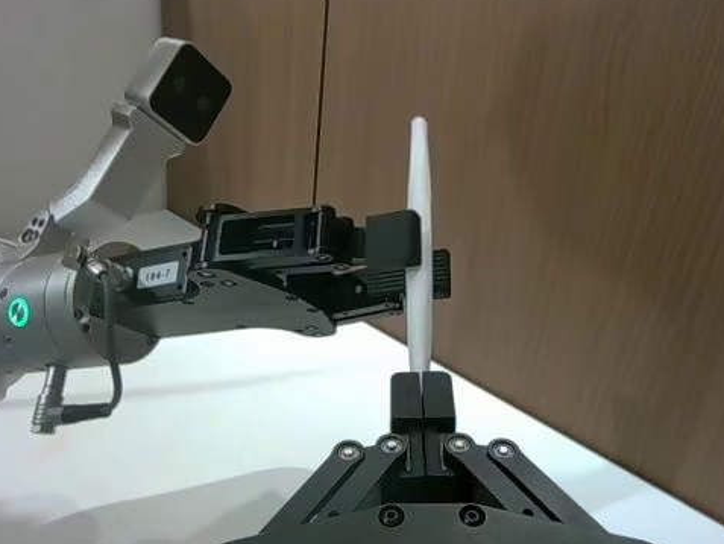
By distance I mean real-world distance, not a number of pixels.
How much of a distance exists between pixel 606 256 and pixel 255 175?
19.67 inches

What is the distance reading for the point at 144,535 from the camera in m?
0.440

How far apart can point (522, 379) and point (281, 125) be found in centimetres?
43.0

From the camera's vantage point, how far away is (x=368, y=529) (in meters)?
0.119

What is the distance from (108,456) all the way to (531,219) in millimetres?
420

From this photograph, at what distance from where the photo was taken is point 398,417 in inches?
6.30

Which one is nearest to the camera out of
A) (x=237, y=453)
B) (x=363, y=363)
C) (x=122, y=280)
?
(x=122, y=280)

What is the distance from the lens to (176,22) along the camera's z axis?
2.844 feet

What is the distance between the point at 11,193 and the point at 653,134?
2.736 feet

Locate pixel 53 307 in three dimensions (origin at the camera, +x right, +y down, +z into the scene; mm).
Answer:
(-143, 16, 280)

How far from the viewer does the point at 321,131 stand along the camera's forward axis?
709mm

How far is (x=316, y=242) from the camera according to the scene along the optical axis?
0.726ft

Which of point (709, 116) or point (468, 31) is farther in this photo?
point (468, 31)

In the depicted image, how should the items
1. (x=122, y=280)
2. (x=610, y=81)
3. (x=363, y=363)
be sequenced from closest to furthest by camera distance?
(x=122, y=280)
(x=610, y=81)
(x=363, y=363)

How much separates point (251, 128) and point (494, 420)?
0.495 metres

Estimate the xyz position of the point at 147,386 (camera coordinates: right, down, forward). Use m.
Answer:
(-0.208, 0.112, 0.590)

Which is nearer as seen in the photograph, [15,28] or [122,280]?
[122,280]

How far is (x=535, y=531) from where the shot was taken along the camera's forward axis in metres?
0.115

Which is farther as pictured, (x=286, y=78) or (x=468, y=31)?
(x=286, y=78)

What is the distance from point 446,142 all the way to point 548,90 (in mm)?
117

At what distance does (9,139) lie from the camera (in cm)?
82.9

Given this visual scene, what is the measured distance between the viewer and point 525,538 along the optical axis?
11.4 centimetres

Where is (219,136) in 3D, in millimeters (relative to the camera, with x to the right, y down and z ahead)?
(-207, -198, 870)
